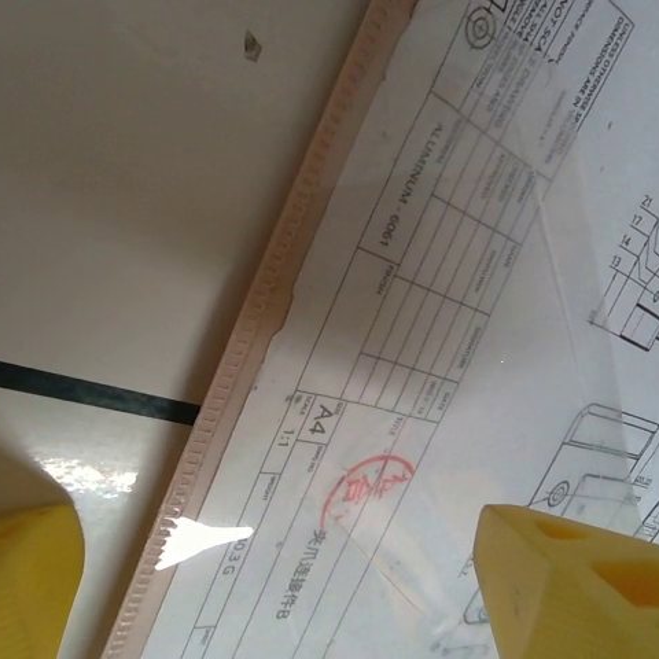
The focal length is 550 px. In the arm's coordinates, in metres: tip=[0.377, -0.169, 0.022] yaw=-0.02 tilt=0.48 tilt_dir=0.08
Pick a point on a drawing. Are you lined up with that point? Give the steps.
Drawing: at (656, 298)
Going straight down, the gripper lands at: (249, 493)
Offset right in the picture ≈ 0.113 m
Offset up in the picture ≈ 0.021 m
Picture right, in the arm's axes = (cos(yaw), sin(yaw)) = (cos(-0.02), sin(-0.02)) = (1.000, -0.020)
Picture up, in the arm's axes = (-sin(yaw), cos(yaw)) = (0.020, 1.000)
Move = offset right * picture right + offset up * picture up = 0.113 * (1.000, -0.020) + 0.021 * (0.020, 1.000) = (0.113, 0.019) m
Goal = tip + move = (0.377, -0.169) + (0.113, 0.019) = (0.490, -0.150) m
Length of the move = sqrt(0.113^2 + 0.019^2) = 0.115 m
Lined up (within 0.02 m)? 0.115 >= 0.02, so no
